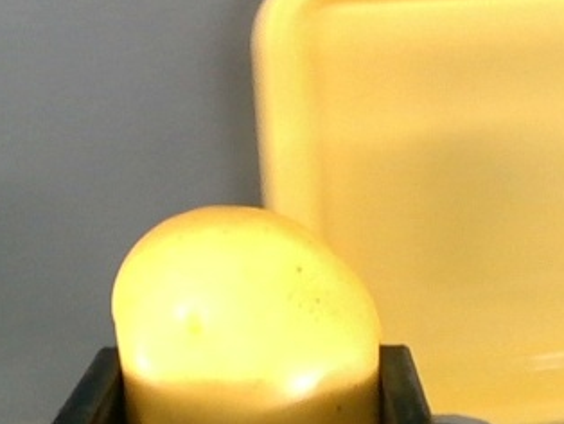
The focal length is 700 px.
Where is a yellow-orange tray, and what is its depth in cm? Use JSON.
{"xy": [281, 67], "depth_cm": 31.4}
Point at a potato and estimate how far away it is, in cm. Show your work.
Location: (241, 311)
Edges: (124, 391), (379, 386)
Apparent size = √((379 − 124)² + (391 − 386)²) = 255 px
Actual size ≈ 5.2 cm
Depth = focal length × actual size / apparent size = 700 × 5.2 / 255 = 14.3 cm
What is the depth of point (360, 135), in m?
0.349
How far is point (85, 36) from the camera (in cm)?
32.6
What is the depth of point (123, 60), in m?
0.331
